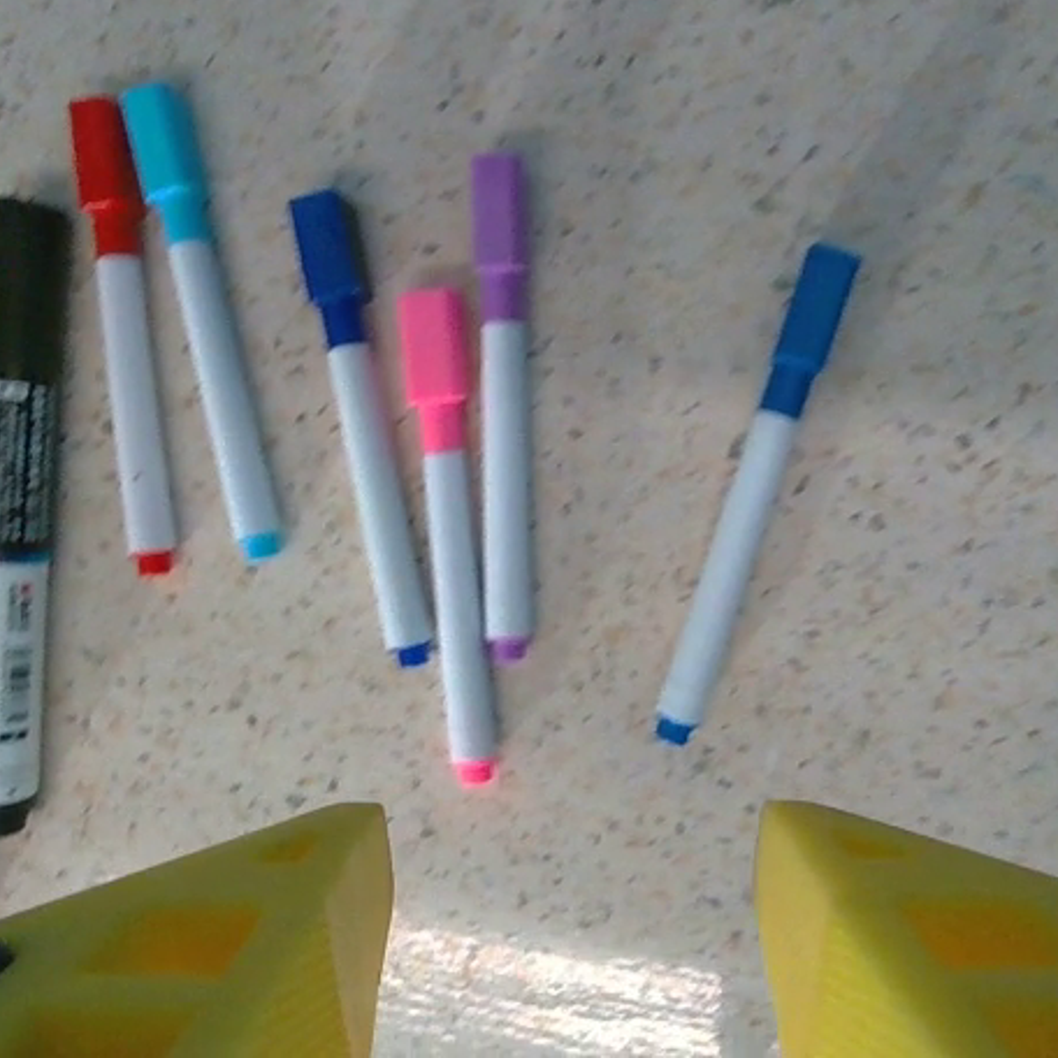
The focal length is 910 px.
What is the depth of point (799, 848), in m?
0.078
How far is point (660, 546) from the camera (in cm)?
19.9
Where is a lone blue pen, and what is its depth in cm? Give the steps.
Position in the image: (741, 527)
Opposite edges: (671, 743), (835, 250)
Size in the image = sqrt((835 - 671)^2 + (743 - 250)^2) = 520 px
True size ≈ 10.7 cm
Depth = focal length * true size / size in the image = 910 * 10.7 / 520 = 18.7 cm
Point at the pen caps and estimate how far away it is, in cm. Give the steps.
Position in the image: (432, 339)
Opposite edges: (430, 289), (446, 448)
Size in the image = sqrt((446 - 430)^2 + (448 - 289)^2) = 160 px
True size ≈ 3.4 cm
Depth = focal length * true size / size in the image = 910 * 3.4 / 160 = 19.3 cm
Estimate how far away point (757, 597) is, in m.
0.197
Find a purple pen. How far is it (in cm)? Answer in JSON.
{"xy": [504, 479], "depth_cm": 19.4}
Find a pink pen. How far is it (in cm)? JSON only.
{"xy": [451, 548], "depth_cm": 19.6}
